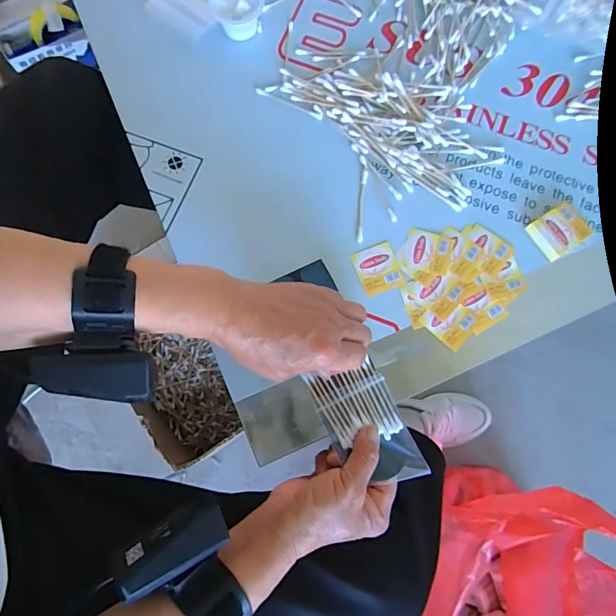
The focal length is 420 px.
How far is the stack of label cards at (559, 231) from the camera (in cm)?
40.1
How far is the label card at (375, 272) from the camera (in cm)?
39.5
